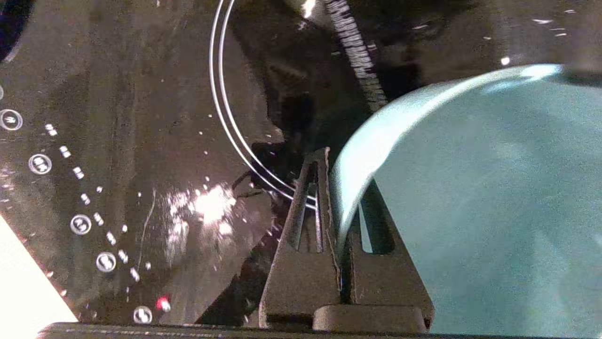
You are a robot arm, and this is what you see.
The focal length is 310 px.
Measured from the camera, the spot at (89, 159) is 7.8 in away.
From the viewpoint of this photo, the spot at (306, 45) is 7.7 in away.
The image puts the spot at (233, 217) at a depth of 8.3 in.
From the viewpoint of this photo, the spot at (122, 215) is 8.1 in away.
In camera coordinates, the spot at (117, 118) has a depth of 7.7 in.
The estimated depth of the spot at (209, 192) from the camera is 8.2 in.
From where the picture was taken, the spot at (52, 165) is about 7.7 in away.
distance from the spot at (52, 165) to the spot at (233, 217) is roughly 4.8 in
